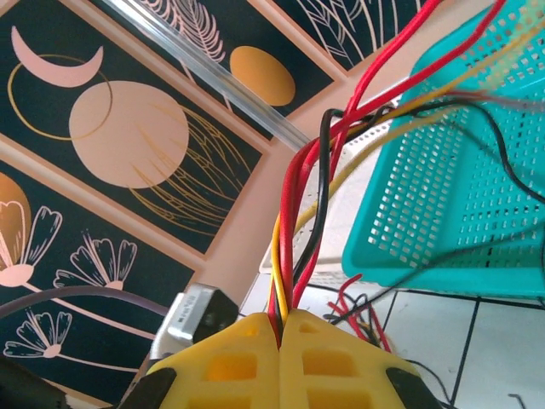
closer one? the spot at pixel <493, 130> / the spot at pixel <265, 175>
Answer:
The spot at pixel <493, 130>.
Distance of the spot at pixel <302, 43> from the lens?
Answer:
0.672 m.
Identify the one closer to the camera: the spot at pixel <273, 49> or the spot at pixel <365, 174>.
Answer:
The spot at pixel <365, 174>.
What's the camera depth reading for the spot at pixel <225, 254>?
Answer:
0.819 m.
